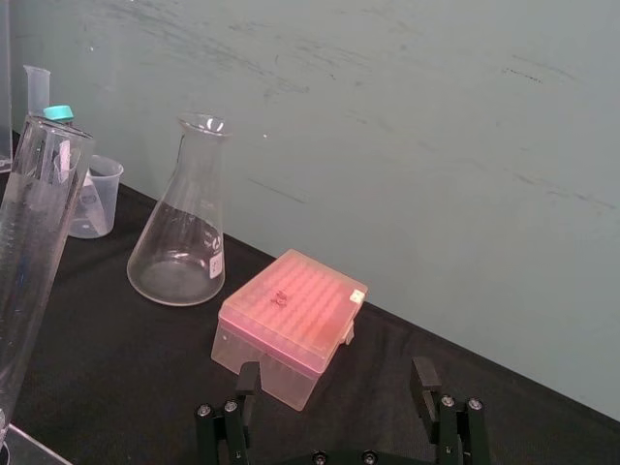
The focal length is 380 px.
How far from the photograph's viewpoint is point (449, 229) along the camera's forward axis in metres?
0.623

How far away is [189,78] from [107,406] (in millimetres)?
617

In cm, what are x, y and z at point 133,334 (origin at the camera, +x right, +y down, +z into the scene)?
(-13.6, 7.2, 28.6)

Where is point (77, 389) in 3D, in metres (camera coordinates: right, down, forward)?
(-0.148, 0.094, 0.236)

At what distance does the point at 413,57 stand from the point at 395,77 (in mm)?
37

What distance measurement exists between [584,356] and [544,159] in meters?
0.329

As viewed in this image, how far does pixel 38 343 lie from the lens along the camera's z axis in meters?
0.255

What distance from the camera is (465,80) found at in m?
0.549

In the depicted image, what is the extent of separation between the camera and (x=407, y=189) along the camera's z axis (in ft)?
2.055

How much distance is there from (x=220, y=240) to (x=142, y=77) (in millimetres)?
563

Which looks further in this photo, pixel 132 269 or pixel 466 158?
pixel 466 158

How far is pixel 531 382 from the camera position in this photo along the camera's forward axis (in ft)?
1.286

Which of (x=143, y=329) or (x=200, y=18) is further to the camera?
(x=200, y=18)

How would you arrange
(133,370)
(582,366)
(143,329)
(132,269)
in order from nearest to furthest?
(133,370)
(143,329)
(132,269)
(582,366)

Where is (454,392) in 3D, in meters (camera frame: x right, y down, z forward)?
(0.127, 0.139, 0.342)

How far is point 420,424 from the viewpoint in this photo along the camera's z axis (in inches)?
11.74

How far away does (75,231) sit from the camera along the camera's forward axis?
359 mm

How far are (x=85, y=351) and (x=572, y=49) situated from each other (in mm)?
639

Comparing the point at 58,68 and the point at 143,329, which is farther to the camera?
the point at 58,68

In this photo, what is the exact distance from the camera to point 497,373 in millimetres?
386

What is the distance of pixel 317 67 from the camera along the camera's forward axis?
2.015 feet

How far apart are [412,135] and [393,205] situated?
0.118 metres

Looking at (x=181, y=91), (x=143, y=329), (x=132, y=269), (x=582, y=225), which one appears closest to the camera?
(x=143, y=329)
